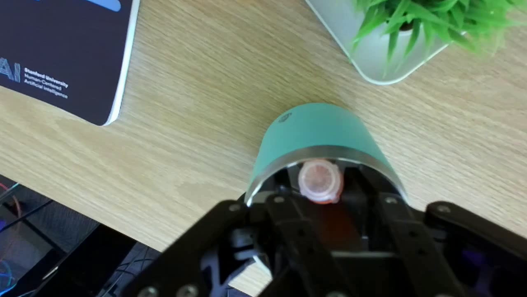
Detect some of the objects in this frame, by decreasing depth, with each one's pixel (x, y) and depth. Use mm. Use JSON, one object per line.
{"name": "dark blue book", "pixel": [73, 56], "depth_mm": 241}
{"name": "green potted plant", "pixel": [386, 41], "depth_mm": 210}
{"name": "white tray", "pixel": [340, 17], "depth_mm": 209}
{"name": "teal metal cup", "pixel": [302, 133], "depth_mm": 174}

